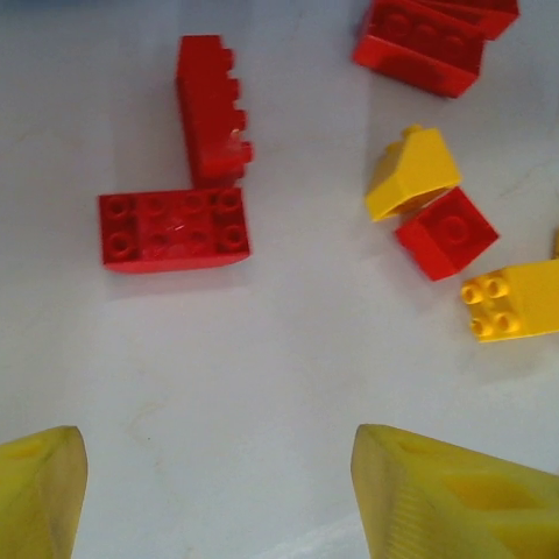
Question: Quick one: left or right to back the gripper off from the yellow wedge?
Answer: left

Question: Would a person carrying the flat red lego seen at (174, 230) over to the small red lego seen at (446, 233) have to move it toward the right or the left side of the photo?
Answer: right

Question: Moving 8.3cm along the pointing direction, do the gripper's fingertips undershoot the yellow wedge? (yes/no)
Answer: yes

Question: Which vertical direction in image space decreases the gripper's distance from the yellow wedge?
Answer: up

